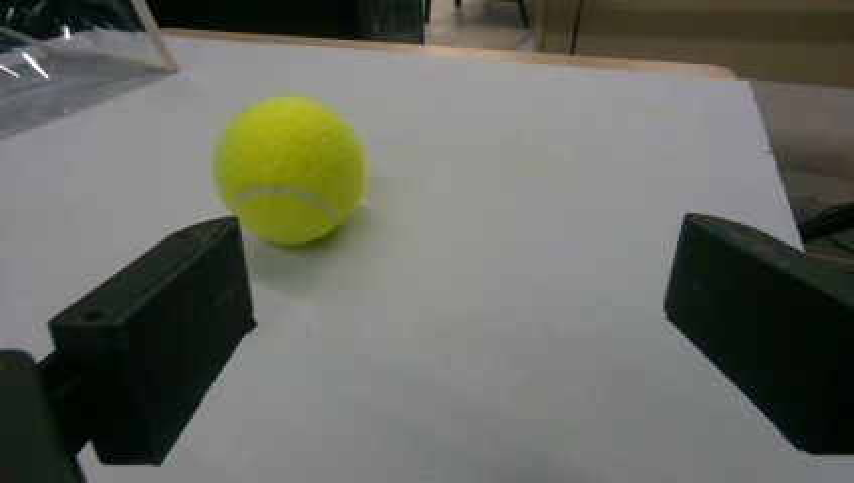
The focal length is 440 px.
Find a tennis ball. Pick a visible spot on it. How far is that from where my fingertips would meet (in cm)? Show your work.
Where the fingertips would meet: at (460, 266), depth ~ 11.2 cm
Tennis ball: at (289, 162), depth ~ 17.1 cm
Forward = object depth - fingertip depth = 17.1 - 11.2 = 5.9 cm
Right of the fingertips ~ -6.3 cm
Down from the fingertips ~ -3.8 cm
Total distance = sqrt(forward**2 + right**2 + down**2) = sqrt(5.9**2 + (-6.3)**2 + (-3.8)**2) = 9.4 cm
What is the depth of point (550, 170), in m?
0.25
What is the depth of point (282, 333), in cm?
17.0
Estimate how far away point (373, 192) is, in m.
0.24
